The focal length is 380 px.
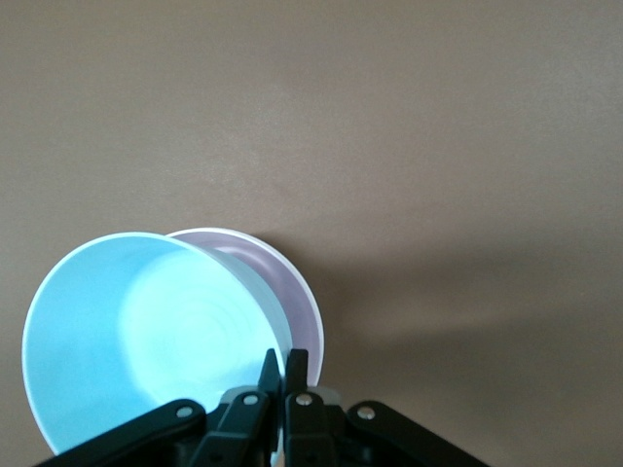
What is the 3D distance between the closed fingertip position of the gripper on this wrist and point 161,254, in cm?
8.3

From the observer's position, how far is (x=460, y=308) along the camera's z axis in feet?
0.757

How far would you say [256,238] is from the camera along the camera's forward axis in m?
0.236

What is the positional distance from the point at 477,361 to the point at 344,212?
4.84 inches

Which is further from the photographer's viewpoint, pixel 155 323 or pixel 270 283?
pixel 270 283

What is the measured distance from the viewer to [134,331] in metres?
0.194

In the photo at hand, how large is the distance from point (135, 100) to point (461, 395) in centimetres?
28.3

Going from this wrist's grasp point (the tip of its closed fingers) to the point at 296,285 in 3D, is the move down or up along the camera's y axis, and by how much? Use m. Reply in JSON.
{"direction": "up", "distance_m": 0.029}

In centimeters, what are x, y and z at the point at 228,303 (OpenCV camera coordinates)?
(-4.3, 3.4, 19.0)

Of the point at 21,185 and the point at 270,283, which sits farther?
the point at 21,185

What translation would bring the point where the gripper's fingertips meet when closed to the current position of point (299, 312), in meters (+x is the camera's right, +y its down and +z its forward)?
(0.002, -0.013, 0.062)

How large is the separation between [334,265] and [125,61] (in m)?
0.193

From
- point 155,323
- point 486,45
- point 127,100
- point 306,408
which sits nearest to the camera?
point 306,408

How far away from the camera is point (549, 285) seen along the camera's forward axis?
225 mm

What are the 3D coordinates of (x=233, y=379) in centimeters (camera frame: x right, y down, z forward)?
(-4.2, 7.5, 19.3)

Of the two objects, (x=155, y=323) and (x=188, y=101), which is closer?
(x=155, y=323)

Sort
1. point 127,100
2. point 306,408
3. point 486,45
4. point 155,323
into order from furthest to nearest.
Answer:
1. point 127,100
2. point 486,45
3. point 155,323
4. point 306,408

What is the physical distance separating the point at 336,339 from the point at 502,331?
10.2 cm

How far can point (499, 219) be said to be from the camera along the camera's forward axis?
227 millimetres

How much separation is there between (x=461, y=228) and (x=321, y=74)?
129 millimetres

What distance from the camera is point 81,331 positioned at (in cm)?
17.7

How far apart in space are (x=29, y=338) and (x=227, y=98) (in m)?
0.169

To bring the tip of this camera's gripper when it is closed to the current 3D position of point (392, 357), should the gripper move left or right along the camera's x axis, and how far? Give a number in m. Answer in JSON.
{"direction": "right", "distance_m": 0.060}

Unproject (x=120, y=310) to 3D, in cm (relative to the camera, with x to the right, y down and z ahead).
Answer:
(-9.8, 3.8, 19.0)

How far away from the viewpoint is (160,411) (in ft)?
0.362

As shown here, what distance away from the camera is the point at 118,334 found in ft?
0.627

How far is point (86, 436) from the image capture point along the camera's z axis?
17.1 centimetres
